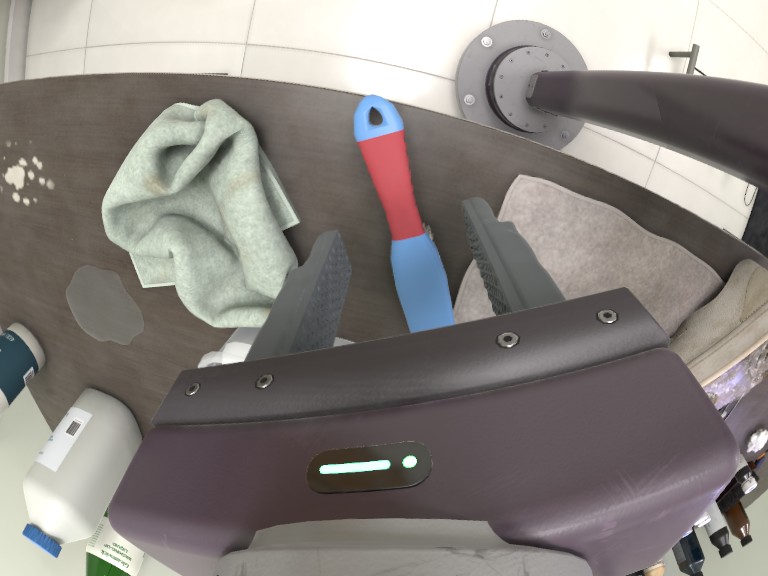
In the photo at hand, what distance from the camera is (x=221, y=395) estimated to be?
75 millimetres

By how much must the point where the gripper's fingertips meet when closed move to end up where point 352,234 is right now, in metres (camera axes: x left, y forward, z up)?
(0.032, 0.070, 0.011)

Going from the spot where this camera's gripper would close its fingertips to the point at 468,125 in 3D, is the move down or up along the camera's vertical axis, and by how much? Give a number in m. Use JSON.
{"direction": "up", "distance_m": 0.074}

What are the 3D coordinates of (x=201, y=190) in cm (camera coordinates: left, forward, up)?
(12.8, 23.6, 6.8)

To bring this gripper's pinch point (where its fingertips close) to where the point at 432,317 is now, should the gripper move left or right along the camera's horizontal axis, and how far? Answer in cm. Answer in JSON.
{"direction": "right", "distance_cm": 2.2}

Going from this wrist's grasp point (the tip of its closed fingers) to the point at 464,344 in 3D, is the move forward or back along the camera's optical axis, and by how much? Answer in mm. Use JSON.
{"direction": "back", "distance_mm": 114}

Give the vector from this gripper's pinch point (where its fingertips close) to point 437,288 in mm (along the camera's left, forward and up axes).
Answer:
(-23, 51, -26)

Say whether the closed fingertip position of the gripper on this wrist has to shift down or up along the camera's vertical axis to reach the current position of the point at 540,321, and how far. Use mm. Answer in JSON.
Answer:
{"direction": "down", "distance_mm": 32}

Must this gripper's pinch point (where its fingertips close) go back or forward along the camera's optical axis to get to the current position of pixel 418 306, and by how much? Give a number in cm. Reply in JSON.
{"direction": "forward", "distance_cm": 5.8}

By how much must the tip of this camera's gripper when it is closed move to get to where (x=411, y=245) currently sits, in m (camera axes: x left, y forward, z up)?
(-0.006, 0.036, 0.000)

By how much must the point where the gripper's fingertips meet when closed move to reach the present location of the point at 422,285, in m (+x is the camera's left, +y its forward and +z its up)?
(-0.014, 0.050, -0.024)

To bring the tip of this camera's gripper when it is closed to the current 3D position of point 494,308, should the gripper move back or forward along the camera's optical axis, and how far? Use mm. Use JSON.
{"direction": "back", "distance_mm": 59}

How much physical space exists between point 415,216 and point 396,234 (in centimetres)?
1.6

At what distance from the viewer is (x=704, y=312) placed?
9.96 inches

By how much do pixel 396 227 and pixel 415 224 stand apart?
11 mm

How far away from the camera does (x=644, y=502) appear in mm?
34

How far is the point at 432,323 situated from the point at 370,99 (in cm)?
14.6

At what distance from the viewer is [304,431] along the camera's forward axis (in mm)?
60

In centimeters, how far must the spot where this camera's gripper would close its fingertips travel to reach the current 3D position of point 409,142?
7.4

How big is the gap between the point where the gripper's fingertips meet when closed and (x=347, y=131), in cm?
8.6
